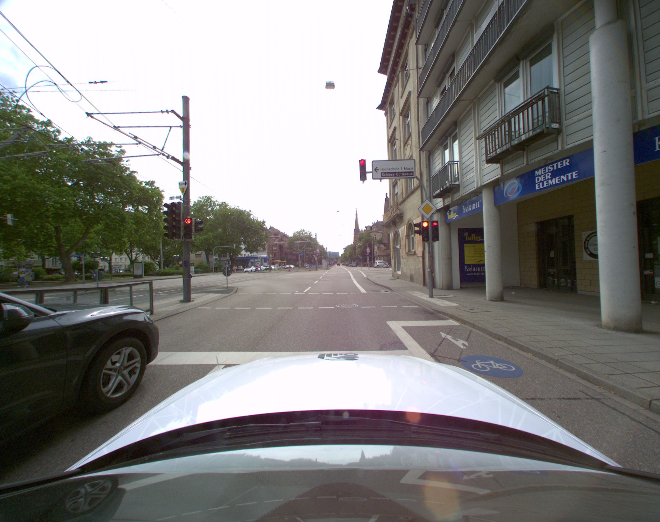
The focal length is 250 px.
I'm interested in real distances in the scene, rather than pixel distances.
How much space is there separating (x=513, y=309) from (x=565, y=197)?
6199 mm

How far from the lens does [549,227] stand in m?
12.1

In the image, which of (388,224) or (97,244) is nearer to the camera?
(388,224)

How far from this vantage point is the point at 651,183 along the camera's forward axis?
6.96 meters

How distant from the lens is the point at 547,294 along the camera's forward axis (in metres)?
9.24

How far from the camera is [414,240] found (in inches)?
598

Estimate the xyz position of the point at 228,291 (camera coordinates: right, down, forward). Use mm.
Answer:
(-5416, 1613, 12547)

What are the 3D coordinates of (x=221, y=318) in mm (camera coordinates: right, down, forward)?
(-3059, 1575, 6678)

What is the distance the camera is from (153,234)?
3792 centimetres

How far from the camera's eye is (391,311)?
7402 millimetres

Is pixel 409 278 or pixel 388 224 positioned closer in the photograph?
pixel 409 278

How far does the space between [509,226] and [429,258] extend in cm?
406

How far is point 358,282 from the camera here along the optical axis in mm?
20253

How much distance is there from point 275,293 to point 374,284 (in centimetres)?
743

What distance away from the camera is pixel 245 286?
16422 millimetres

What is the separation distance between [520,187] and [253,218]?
7460cm

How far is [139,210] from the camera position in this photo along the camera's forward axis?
38.4 m

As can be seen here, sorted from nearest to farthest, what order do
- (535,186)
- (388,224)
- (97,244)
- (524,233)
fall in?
1. (535,186)
2. (524,233)
3. (388,224)
4. (97,244)

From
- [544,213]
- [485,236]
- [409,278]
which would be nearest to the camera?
[485,236]

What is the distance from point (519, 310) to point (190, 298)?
1092cm

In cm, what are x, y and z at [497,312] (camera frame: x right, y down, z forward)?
(421, 135, 637)

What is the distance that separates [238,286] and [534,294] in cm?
1568

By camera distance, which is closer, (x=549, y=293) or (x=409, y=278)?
(x=549, y=293)
